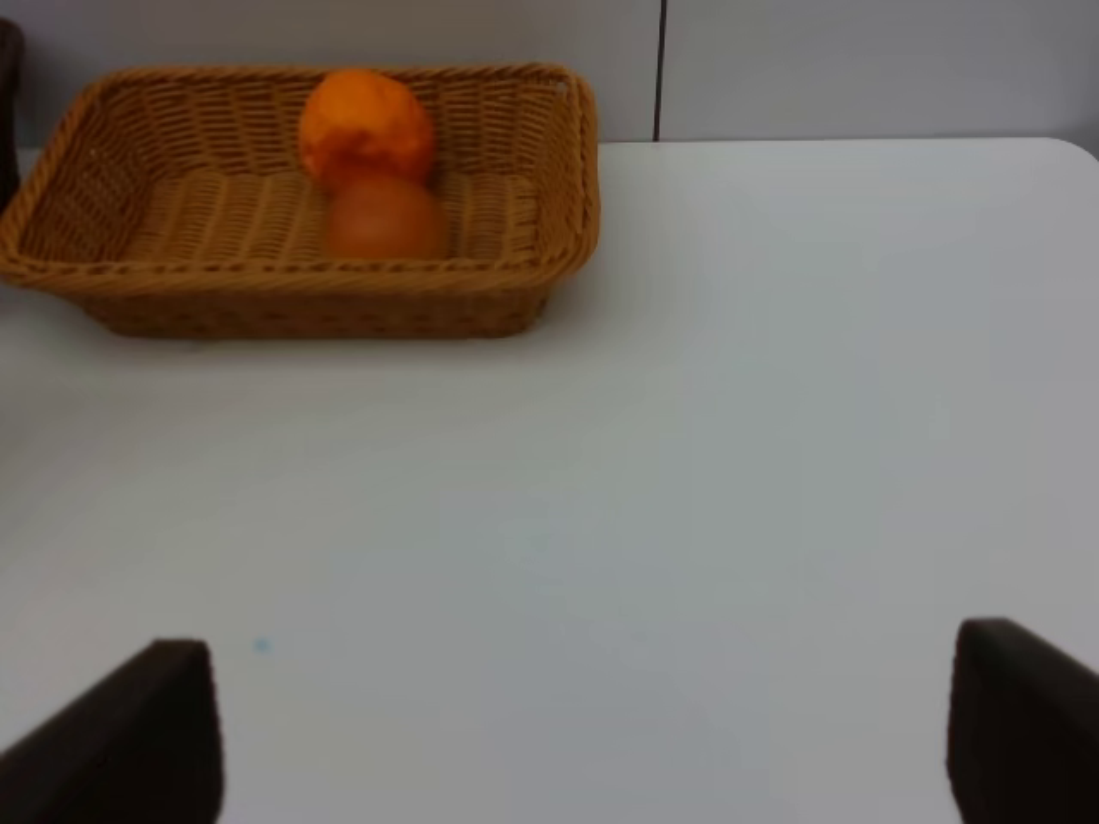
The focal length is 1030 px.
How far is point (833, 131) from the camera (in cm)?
67.5
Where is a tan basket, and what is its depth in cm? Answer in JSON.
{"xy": [165, 213], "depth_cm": 62.4}
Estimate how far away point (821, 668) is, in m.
0.416
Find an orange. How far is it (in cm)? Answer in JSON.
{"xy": [364, 124], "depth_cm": 55.9}
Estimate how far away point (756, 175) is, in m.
0.651
